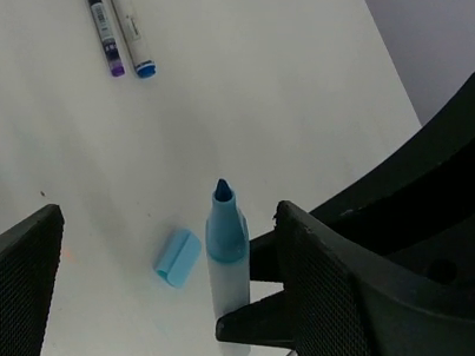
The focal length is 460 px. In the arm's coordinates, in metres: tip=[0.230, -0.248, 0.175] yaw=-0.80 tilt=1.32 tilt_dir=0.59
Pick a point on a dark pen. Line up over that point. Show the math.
Dark pen: at (94, 6)
Going straight down, the gripper lands at: (6, 270)
Offset right in the picture: about 0.037 m
Offset up in the picture: about 0.201 m
Picture right, in the arm's axes = (cos(yaw), sin(yaw)) = (cos(-0.80), sin(-0.80)) = (0.697, -0.717)
Picture up, in the arm's axes = (-sin(yaw), cos(yaw)) = (0.717, 0.697)
Move = offset right * picture right + offset up * picture up = 0.037 * (0.697, -0.717) + 0.201 * (0.717, 0.697) = (0.170, 0.114) m
New position = tip + move = (0.230, -0.248) + (0.170, 0.114) = (0.400, -0.134) m
Distance to move = sqrt(0.170^2 + 0.114^2) = 0.205 m
Lined up to begin with (within 0.02 m)? 0.205 >= 0.02, so no
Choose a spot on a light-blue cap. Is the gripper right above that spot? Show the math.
Light-blue cap: at (177, 257)
Going straight down, the gripper lands at: (6, 270)
Offset right in the picture: about 0.115 m
Offset up in the picture: about 0.017 m
Picture right, in the arm's axes = (cos(yaw), sin(yaw)) = (cos(-0.80), sin(-0.80)) = (0.697, -0.717)
Picture up, in the arm's axes = (-sin(yaw), cos(yaw)) = (0.717, 0.697)
Move = offset right * picture right + offset up * picture up = 0.115 * (0.697, -0.717) + 0.017 * (0.717, 0.697) = (0.092, -0.071) m
New position = tip + move = (0.230, -0.248) + (0.092, -0.071) = (0.322, -0.319) m
Distance to move = sqrt(0.092^2 + (-0.071)^2) = 0.116 m
Lined up (within 0.02 m)? 0.116 >= 0.02, so no
